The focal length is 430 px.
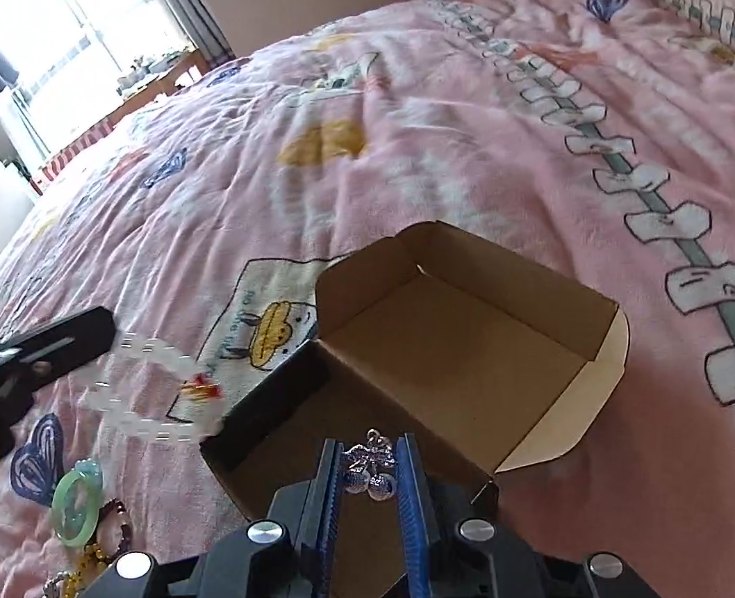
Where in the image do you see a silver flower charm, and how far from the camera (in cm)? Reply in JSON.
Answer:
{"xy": [372, 471], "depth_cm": 11.9}

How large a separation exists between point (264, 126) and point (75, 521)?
620 millimetres

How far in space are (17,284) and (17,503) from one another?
0.599m

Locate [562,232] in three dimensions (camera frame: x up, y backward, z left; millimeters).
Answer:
(54, -307, -151)

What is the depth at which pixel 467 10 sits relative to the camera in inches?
31.45

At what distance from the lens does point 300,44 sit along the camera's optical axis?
101.2cm

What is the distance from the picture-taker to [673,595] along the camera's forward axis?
0.130 metres

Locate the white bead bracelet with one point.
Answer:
[152,388]

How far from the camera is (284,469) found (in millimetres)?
258

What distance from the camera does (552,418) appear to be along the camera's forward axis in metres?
0.197

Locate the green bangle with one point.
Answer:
(77, 504)

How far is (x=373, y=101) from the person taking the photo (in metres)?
0.581

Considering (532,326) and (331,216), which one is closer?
(532,326)

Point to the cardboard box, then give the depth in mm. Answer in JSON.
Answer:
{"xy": [465, 336], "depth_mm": 264}

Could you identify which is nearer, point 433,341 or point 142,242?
point 433,341

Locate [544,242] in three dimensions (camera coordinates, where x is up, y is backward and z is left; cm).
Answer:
(4.6, -30.7, -13.5)

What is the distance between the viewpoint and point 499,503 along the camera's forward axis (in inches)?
7.99

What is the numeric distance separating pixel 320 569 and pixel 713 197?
0.387m

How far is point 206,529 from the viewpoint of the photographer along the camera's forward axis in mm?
242

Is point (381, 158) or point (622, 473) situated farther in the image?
point (381, 158)

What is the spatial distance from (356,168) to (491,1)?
0.723m
